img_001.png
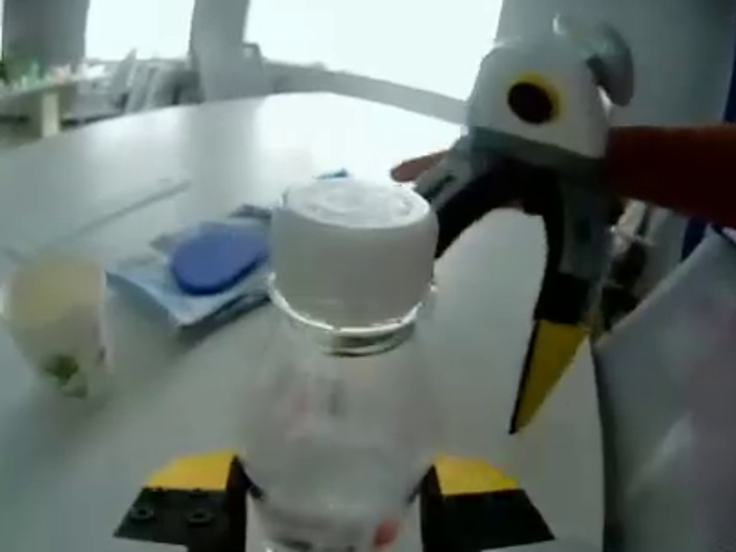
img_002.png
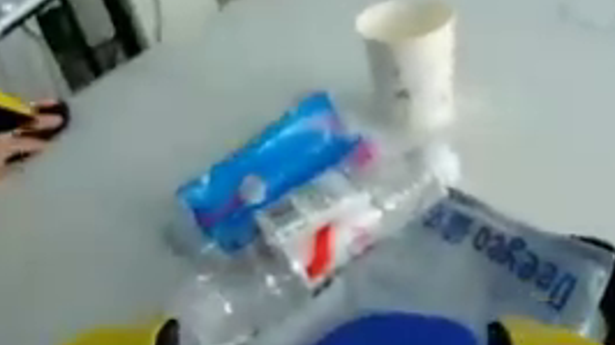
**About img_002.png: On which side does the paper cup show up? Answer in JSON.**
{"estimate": "right"}

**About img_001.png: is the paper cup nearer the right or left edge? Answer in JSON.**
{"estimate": "left"}

